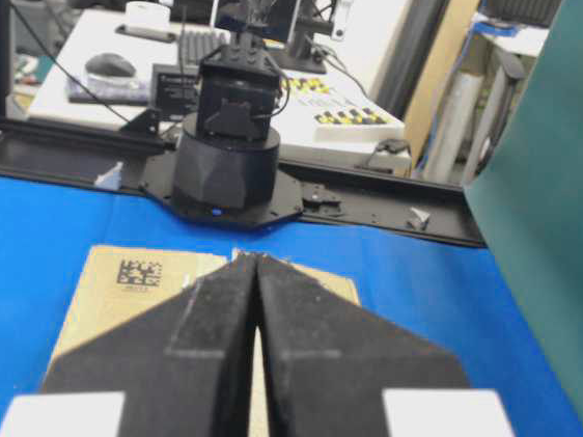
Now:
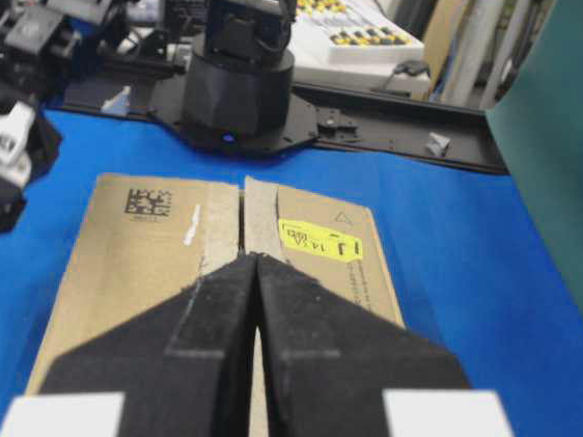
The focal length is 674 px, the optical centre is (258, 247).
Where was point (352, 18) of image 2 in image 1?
[335, 99]
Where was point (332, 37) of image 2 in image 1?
[316, 117]
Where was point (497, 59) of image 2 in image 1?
[476, 137]
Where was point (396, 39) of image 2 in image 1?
[378, 119]
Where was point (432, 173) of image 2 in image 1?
[413, 246]
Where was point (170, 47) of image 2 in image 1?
[162, 125]
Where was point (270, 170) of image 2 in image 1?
[256, 243]
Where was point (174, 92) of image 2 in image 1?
[165, 168]
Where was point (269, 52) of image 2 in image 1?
[258, 130]
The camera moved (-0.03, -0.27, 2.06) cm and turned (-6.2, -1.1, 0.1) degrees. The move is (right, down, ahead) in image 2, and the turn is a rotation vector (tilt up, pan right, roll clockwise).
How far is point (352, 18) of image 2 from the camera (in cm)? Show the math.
Same point in image 1: (335, 99)
Lens distortion: small
With the camera's turn undone = (335, 99) rotated by (6.2, 1.1, -0.1) degrees = (350, 20)
Shift in x = 350 - 352 = -2 px, too small to triangulate
Estimated depth ≈ 133.8 cm
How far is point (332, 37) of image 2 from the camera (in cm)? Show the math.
Same point in image 1: (316, 117)
Lens distortion: small
With the camera's turn undone = (316, 117) rotated by (6.2, 1.1, -0.1) degrees = (331, 39)
Shift in y = 39 - 37 = 2 px, too small to triangulate
Estimated depth ≈ 122.6 cm
